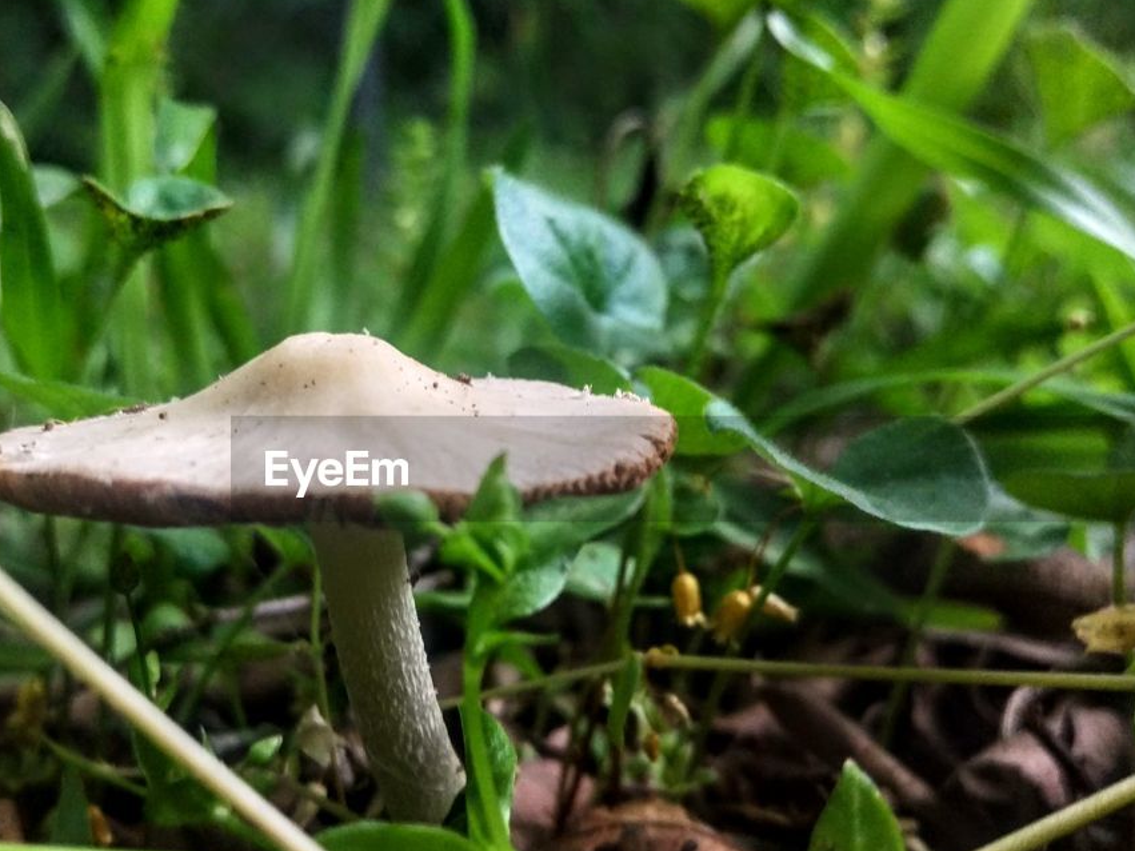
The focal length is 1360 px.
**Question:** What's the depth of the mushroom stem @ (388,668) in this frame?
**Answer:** It's roughly 136 mm from the lens.

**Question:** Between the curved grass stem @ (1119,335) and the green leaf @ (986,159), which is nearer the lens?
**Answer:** The curved grass stem is closest.

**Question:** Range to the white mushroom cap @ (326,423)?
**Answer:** It's roughly 120 mm from the lens.

